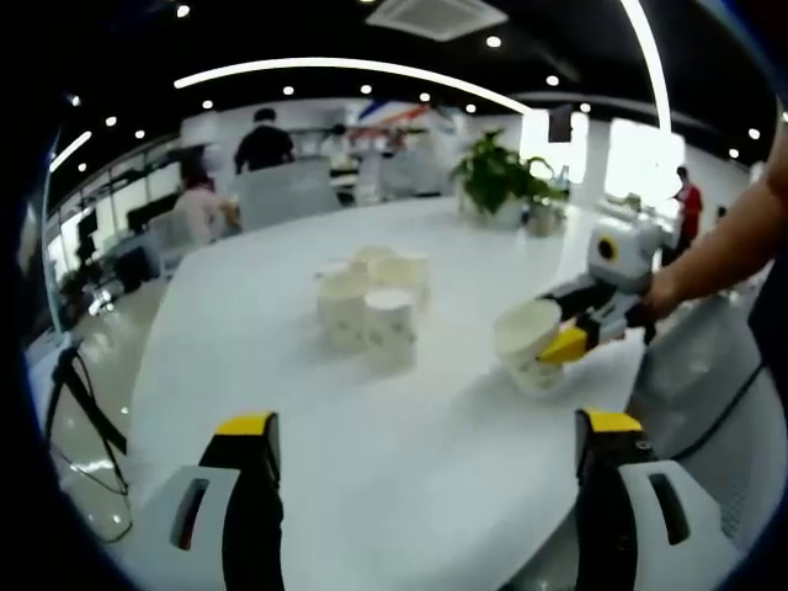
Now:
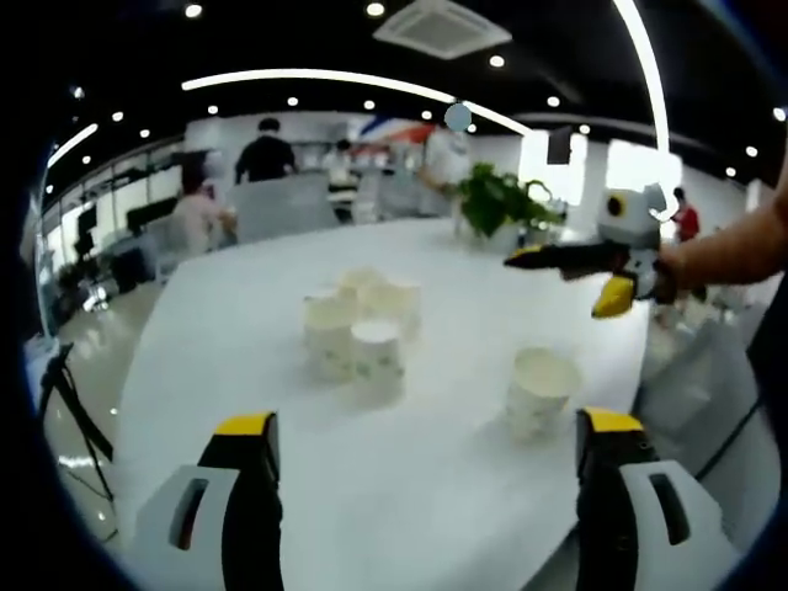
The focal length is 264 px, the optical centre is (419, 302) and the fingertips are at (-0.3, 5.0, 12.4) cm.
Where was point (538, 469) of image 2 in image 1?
[545, 435]
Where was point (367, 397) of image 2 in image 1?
[380, 364]
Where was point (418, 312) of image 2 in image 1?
[427, 283]
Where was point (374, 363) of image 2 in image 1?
[387, 330]
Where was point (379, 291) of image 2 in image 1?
[389, 263]
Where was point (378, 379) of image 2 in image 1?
[391, 347]
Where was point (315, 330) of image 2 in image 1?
[329, 301]
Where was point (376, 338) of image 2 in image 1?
[389, 305]
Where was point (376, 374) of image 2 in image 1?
[388, 342]
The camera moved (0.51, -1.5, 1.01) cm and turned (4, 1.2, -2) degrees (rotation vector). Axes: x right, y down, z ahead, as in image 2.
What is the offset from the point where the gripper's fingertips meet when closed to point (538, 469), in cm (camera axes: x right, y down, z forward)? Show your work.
Match in image 1: (545, 435)
Lens distortion: too large to triangulate
Depth ≈ 19.9 cm
Right of the camera ≈ 11.6 cm
Down from the camera ≈ 16.3 cm
Offset = (right, down, depth) - fingertips = (11.6, 16.3, 19.9) - (-0.3, 5.0, 12.4) = (11.9, 11.3, 7.5) cm
Between the fingers? no
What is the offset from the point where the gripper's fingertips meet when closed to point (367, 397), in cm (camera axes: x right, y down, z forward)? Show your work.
Match in image 1: (380, 364)
Lens distortion: too large to triangulate
Depth ≈ 27.4 cm
Right of the camera ≈ -5.7 cm
Down from the camera ≈ 10.4 cm
Offset = (right, down, depth) - fingertips = (-5.7, 10.4, 27.4) - (-0.3, 5.0, 12.4) = (-5.4, 5.4, 15.0) cm
Between the fingers? no
